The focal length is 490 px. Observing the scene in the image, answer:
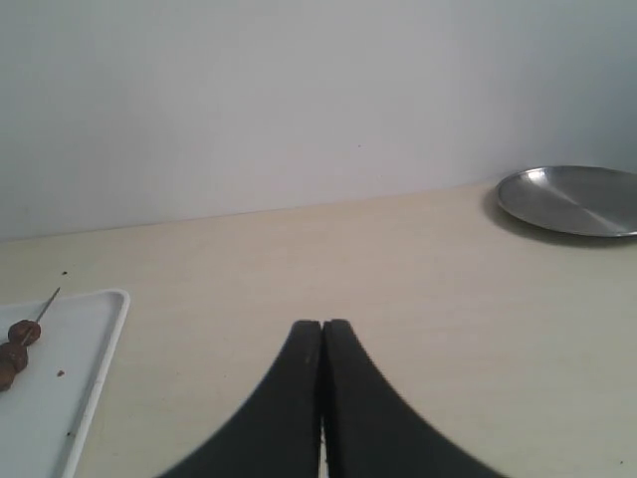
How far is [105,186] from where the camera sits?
0.627m

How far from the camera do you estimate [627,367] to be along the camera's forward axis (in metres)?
0.369

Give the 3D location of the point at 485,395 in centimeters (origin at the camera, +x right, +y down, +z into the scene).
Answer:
(12.1, 12.8, 35.8)

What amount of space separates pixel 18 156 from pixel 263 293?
0.355 metres

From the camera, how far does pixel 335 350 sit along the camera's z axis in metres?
0.099

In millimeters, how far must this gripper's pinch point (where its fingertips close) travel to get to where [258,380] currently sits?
290

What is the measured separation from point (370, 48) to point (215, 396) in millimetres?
409

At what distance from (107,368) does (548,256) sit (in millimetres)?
433

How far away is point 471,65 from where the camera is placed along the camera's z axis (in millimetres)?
590

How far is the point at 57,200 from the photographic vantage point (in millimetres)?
630

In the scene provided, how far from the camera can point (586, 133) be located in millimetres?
654

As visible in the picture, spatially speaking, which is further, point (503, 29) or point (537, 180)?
point (537, 180)

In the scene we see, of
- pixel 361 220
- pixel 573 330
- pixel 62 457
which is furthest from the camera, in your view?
pixel 361 220

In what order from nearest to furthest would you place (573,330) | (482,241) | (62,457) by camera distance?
1. (62,457)
2. (573,330)
3. (482,241)

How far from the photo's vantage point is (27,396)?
1.289 ft

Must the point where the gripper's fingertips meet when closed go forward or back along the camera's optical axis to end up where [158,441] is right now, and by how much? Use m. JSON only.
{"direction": "forward", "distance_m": 0.227}

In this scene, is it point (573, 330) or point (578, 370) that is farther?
point (573, 330)

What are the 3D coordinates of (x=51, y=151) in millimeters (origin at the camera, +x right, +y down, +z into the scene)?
(-321, -81, 597)

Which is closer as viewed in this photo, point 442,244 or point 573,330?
point 573,330

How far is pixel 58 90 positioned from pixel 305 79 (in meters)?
0.280

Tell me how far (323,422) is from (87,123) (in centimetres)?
57.4

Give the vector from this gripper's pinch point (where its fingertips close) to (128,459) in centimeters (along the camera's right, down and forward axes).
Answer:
(-13.0, 13.0, 21.6)

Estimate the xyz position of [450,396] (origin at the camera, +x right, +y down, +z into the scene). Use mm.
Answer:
(97, 129, 359)

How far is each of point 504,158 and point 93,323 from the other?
20.96 inches

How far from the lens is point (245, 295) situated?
1.622 feet

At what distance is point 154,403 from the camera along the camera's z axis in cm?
37.8

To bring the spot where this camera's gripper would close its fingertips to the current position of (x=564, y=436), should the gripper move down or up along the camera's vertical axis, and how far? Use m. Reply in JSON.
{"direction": "down", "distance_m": 0.108}
